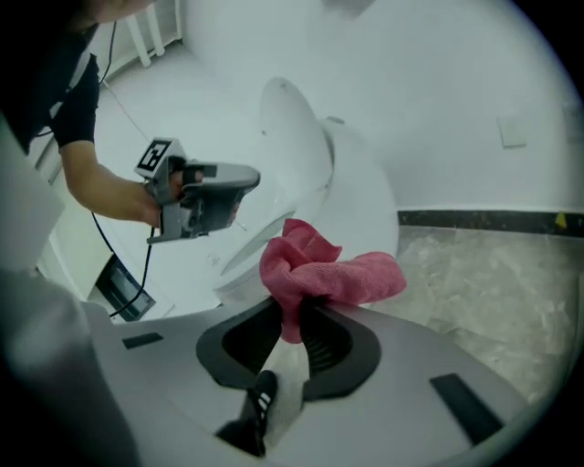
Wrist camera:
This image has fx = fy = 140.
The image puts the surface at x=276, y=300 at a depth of 96 mm.
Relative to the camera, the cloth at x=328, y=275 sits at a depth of 95 mm.
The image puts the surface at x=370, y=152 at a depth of 346 mm.
